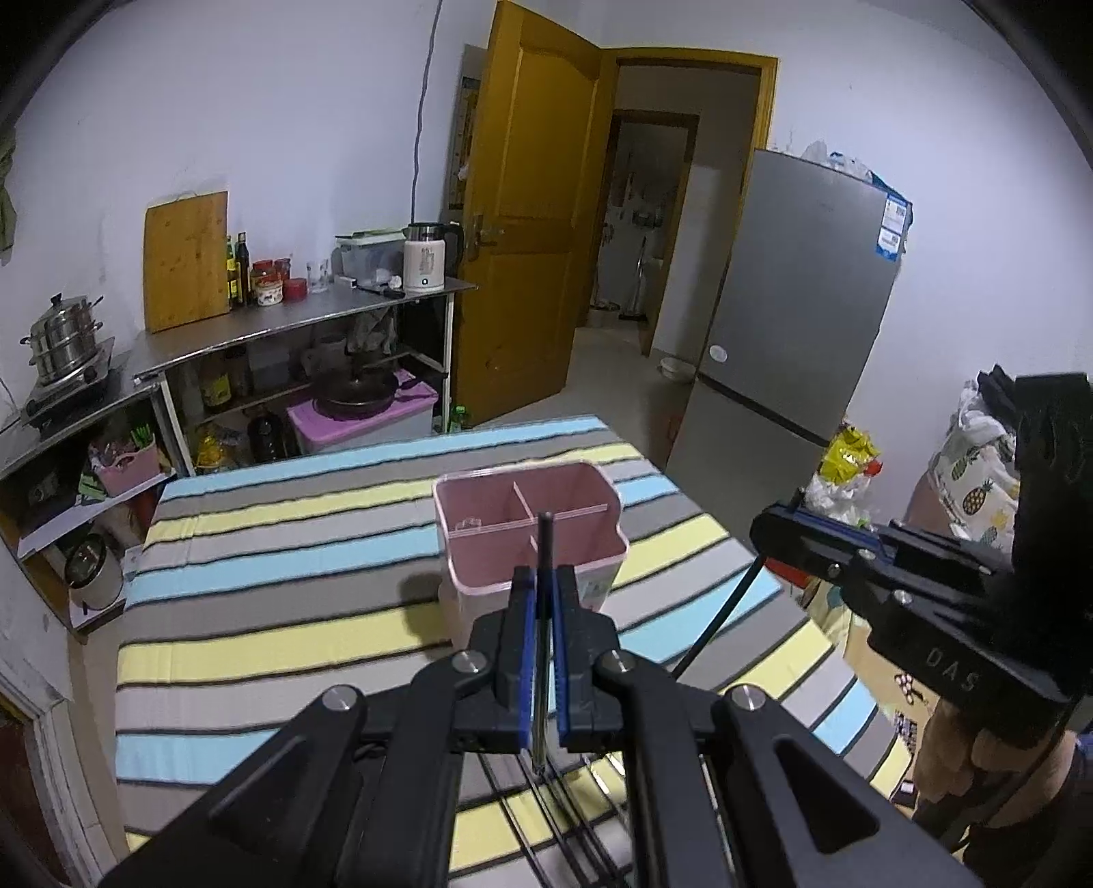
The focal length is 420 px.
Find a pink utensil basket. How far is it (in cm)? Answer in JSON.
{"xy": [487, 510], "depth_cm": 36.3}
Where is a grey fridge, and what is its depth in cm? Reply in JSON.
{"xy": [818, 248], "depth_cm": 83.4}
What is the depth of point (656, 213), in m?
3.49
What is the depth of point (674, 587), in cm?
43.8
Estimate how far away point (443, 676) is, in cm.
7.5
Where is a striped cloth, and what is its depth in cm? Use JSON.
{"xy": [282, 580], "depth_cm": 36.8}
